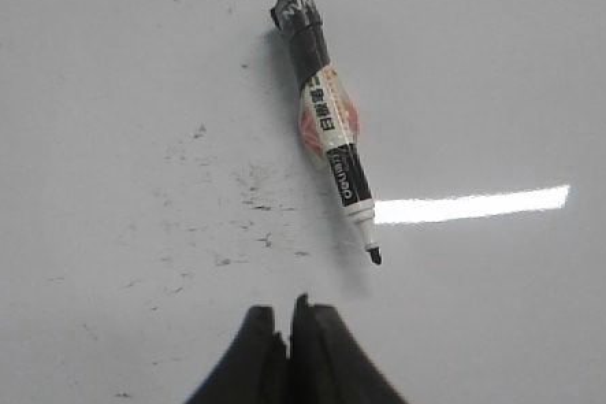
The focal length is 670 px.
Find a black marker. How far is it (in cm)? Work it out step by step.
Location: (328, 115)
Opposite edges: (301, 134), (358, 119)
Size in pixels = √((358 − 301)² + (134 − 119)²) = 59 px
Physical size ≈ 2.9 cm
Distance = focal length × physical size / size in pixels = 670 × 2.9 / 59 = 32.9 cm
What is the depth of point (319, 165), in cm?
33.7
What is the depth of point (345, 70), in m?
0.34
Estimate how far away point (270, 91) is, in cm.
34.5
